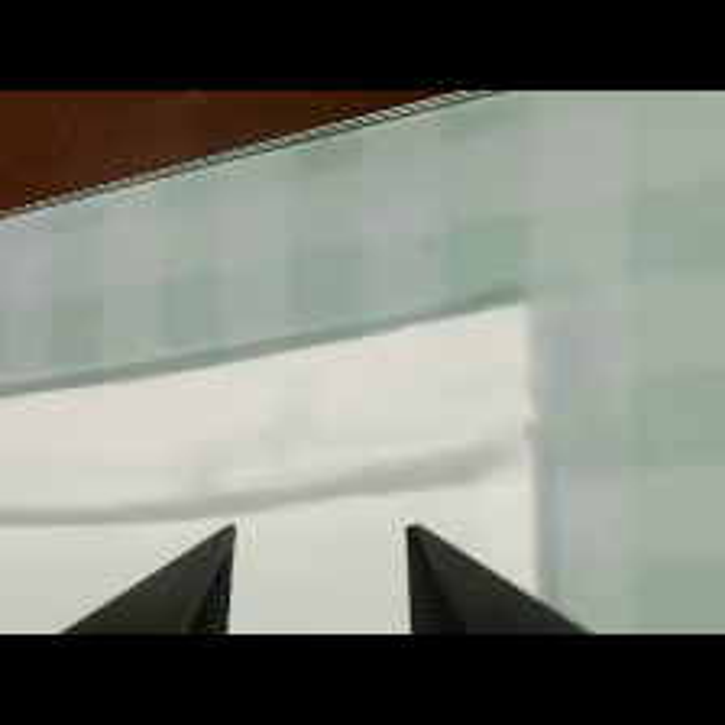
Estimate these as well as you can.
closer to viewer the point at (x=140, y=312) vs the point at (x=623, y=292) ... The point at (x=623, y=292).
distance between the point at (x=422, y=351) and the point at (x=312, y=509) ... 101 millimetres.
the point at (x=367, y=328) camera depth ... 375 millimetres.
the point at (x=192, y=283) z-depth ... 417 millimetres.
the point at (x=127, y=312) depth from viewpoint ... 436 millimetres.
